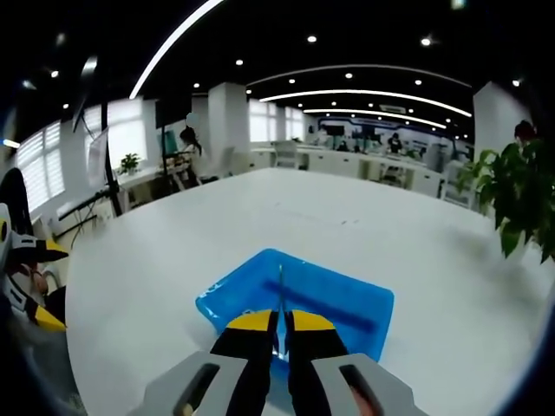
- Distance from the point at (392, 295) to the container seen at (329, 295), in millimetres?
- About 73 mm
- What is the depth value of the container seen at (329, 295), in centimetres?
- About 20 cm
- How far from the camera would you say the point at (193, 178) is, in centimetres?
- About 216 cm
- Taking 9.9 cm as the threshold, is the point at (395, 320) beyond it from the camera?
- Yes
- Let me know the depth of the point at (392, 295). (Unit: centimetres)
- About 15 cm
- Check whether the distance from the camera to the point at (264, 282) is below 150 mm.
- No
